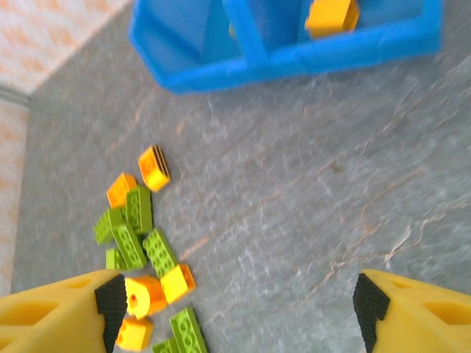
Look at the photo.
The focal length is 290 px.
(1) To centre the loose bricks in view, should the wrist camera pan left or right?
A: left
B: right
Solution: A
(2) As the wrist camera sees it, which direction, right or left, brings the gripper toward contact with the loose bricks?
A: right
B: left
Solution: B
